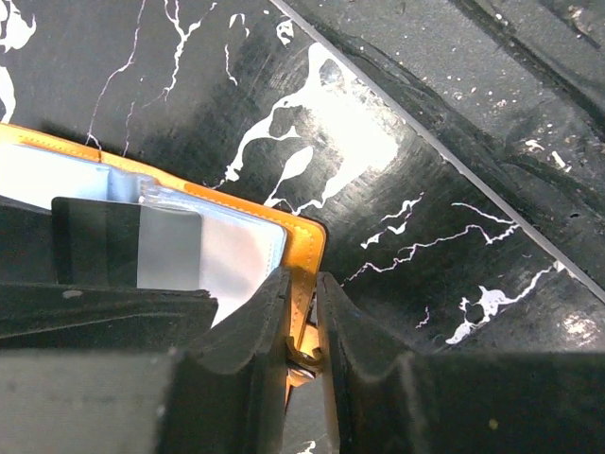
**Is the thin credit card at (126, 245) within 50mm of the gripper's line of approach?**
Nope.

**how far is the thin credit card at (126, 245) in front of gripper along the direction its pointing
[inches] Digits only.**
0.5

